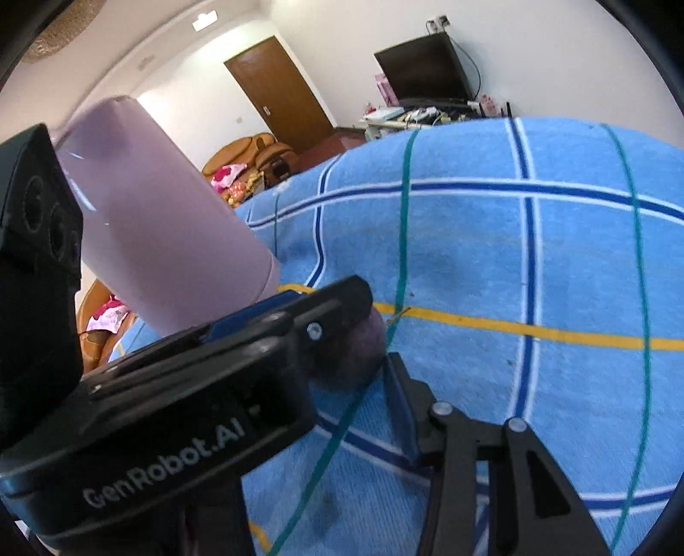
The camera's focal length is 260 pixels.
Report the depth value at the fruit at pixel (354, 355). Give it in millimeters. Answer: ~108 mm
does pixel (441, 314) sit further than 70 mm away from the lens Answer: yes
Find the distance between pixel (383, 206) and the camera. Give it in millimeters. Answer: ~168 mm
